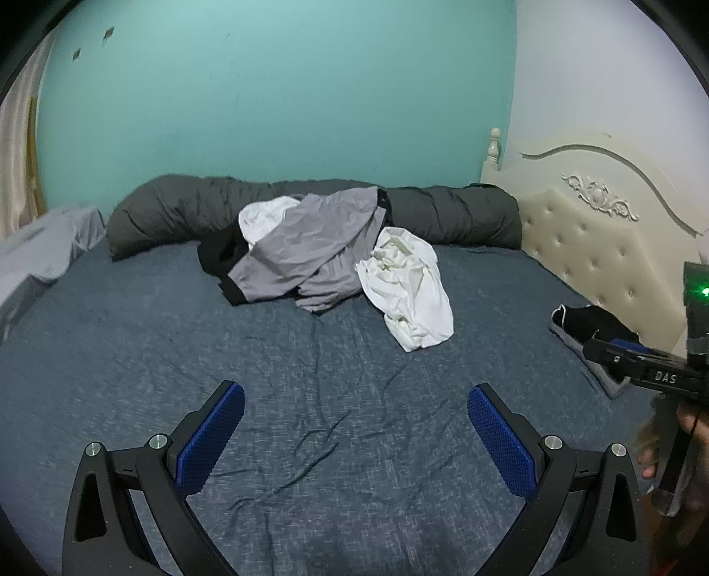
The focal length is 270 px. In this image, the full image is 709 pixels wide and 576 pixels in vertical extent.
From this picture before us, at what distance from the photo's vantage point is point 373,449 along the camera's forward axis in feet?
1.225

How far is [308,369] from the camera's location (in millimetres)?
480

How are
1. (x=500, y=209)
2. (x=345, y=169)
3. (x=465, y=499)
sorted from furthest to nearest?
(x=345, y=169) > (x=500, y=209) > (x=465, y=499)

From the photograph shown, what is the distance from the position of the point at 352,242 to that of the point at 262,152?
27.57 inches

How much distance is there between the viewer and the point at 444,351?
0.568 meters

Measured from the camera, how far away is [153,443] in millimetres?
58

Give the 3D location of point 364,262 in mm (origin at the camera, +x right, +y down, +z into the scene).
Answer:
(27, -112, 780)

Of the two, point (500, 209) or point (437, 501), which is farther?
point (500, 209)

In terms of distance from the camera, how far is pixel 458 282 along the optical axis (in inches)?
33.00

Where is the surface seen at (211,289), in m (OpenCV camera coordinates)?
(-0.376, -0.031, 0.645)

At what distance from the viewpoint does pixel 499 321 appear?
0.671 meters

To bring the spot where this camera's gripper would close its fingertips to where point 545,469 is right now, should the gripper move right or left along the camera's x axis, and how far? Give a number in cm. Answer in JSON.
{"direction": "right", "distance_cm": 5.5}

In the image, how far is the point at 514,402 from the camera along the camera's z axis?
1.470ft

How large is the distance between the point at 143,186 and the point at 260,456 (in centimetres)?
104.2

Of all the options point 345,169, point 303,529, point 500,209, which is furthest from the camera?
point 345,169

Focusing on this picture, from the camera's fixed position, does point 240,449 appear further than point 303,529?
Yes

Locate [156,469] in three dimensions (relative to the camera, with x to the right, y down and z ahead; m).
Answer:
(-0.054, 0.045, 0.049)

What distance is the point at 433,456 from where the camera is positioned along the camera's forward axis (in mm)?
365

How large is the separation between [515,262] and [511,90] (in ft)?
3.488

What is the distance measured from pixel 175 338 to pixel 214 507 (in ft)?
1.173

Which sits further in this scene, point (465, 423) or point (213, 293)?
point (213, 293)

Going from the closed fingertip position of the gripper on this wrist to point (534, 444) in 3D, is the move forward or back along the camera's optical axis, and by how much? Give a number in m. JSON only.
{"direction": "back", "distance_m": 0.068}

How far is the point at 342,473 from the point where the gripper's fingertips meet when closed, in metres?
0.292

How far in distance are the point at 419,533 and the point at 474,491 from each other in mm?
106

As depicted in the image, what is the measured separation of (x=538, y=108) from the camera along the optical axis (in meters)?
0.886

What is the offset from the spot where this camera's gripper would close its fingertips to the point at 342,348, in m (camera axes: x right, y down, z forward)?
(-0.026, 0.060, 0.410)

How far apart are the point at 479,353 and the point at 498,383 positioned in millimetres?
91
